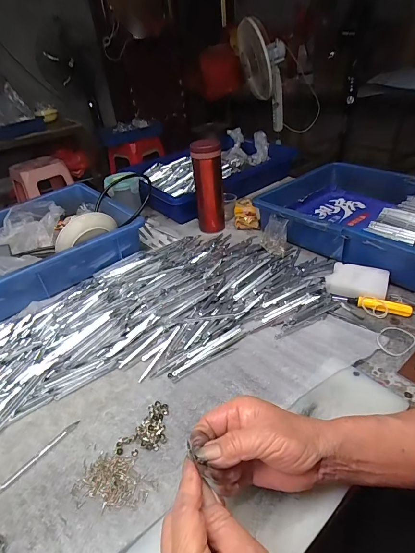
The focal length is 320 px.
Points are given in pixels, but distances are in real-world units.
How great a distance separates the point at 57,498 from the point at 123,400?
11.0cm

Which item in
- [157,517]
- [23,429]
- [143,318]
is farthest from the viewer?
[143,318]

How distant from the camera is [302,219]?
55.9 centimetres

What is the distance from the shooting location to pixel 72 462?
1.099 ft

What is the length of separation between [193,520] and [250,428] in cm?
7.3

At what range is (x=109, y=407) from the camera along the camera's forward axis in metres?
0.383

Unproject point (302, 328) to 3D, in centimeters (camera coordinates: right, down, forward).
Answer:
(13.2, 7.2, 45.0)

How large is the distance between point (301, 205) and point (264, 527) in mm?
620

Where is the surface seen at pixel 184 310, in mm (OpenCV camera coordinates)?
(-34, 49, 466)

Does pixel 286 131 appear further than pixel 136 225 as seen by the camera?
Yes

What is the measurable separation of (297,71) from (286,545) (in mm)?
2176

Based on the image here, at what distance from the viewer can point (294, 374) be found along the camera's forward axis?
0.387 metres

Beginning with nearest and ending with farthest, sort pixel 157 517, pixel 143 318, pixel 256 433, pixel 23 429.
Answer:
1. pixel 256 433
2. pixel 157 517
3. pixel 23 429
4. pixel 143 318

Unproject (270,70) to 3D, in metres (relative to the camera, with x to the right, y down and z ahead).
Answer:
(0.305, -0.997, 1.564)

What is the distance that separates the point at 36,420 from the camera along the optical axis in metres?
0.378

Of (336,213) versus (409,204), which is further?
(336,213)

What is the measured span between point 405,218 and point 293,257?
0.195 meters

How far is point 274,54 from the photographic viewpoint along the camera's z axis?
1536 millimetres

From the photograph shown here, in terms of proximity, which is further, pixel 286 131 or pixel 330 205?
pixel 286 131

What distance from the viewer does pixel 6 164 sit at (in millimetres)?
1911

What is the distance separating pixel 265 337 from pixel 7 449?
1.077 ft

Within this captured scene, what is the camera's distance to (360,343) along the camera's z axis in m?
0.413

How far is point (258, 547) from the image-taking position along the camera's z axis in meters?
0.199
